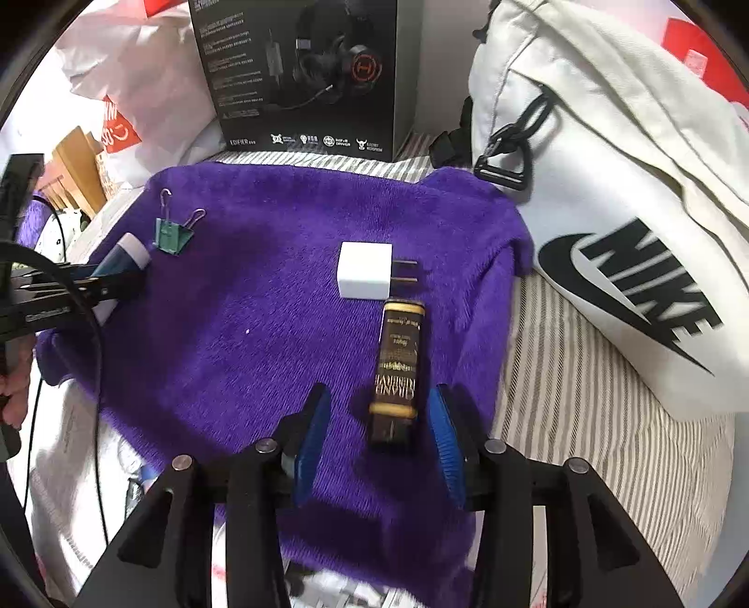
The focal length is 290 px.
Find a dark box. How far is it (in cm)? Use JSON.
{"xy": [323, 76], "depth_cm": 18.0}
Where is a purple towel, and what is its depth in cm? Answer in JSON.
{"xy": [235, 323], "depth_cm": 16.1}
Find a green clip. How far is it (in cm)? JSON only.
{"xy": [172, 237], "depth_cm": 18.4}
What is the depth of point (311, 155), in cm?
26.0
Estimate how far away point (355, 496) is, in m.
0.118
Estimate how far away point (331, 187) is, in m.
0.185
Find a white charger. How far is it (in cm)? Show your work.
Pixel: (365, 264)
Opposite edges: (376, 299), (378, 243)
Span in pixels = √((378 - 376)² + (299 - 243)²) = 56 px
True span ≈ 3.1 cm
Distance from the camera = focal length × true span / span in pixels = 290 × 3.1 / 56 = 16.1 cm
